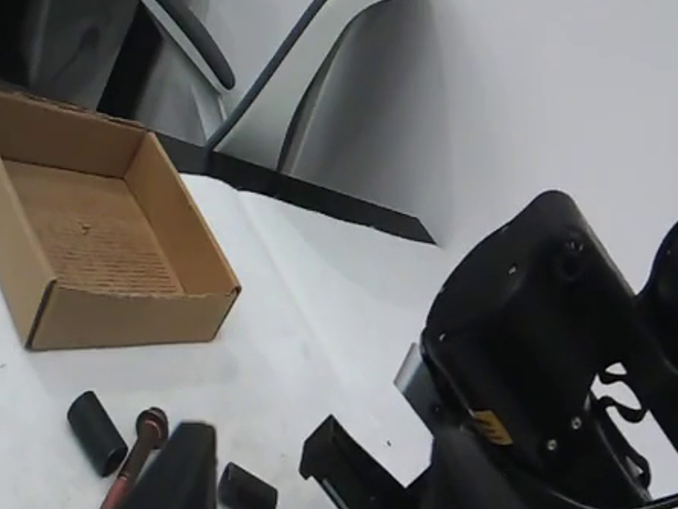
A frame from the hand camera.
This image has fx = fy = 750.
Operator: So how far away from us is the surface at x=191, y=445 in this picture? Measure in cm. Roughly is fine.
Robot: 11 cm
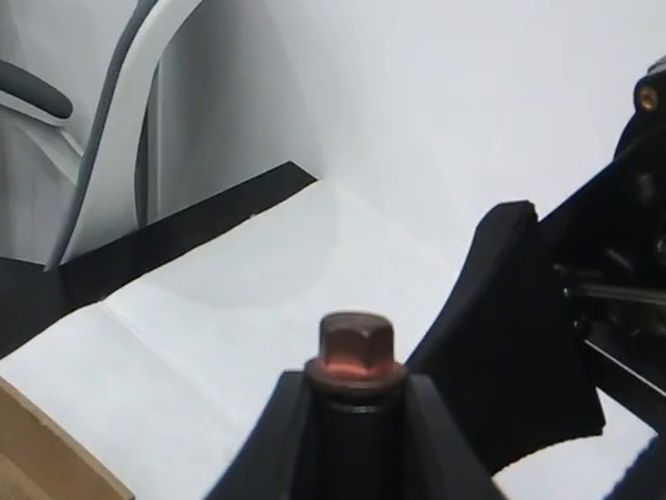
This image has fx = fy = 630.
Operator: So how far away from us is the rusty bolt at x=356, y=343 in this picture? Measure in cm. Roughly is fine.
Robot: 11 cm
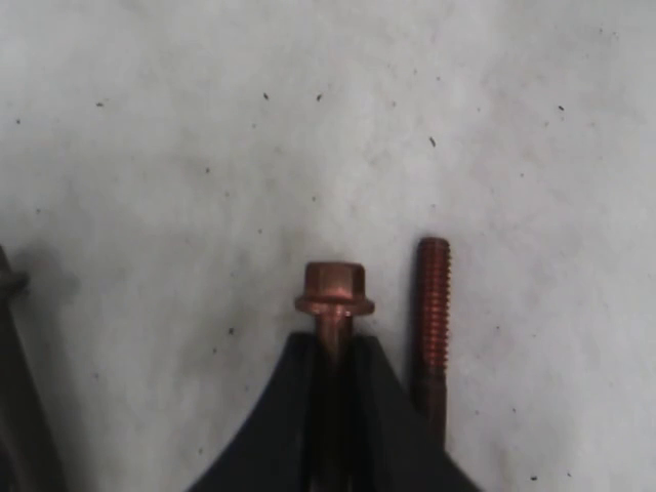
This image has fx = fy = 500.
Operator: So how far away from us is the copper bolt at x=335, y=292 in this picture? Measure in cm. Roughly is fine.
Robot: 11 cm
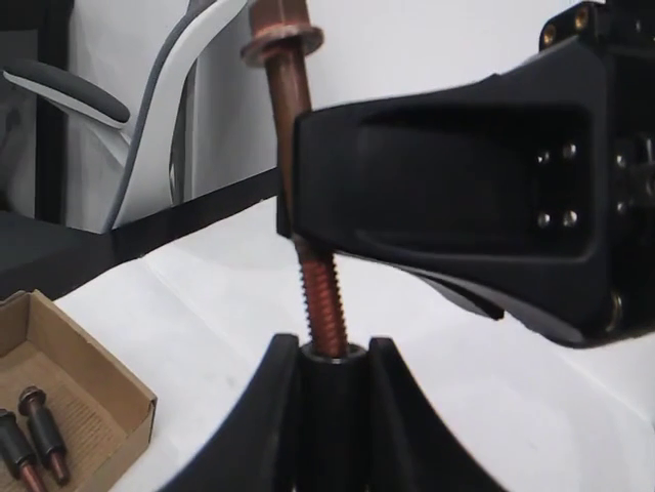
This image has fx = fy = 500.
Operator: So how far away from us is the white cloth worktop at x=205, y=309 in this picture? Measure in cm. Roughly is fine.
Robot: 43 cm
